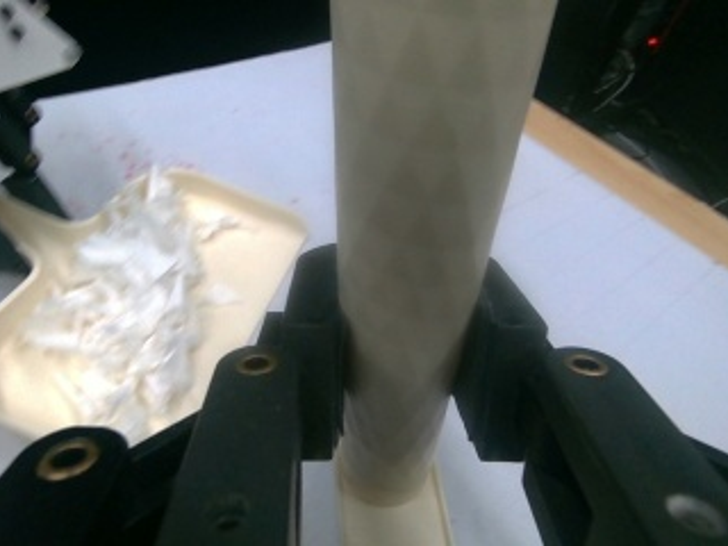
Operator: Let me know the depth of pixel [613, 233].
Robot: 36.5 centimetres
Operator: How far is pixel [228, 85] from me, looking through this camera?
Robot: 42.7 centimetres
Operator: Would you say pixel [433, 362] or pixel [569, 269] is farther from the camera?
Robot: Pixel [569, 269]
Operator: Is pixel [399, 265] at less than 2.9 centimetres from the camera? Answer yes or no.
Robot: No
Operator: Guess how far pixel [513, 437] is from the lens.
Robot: 8.3 centimetres
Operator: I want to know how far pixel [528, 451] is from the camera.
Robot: 7.9 centimetres
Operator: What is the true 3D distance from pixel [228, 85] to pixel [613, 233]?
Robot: 33.5 centimetres
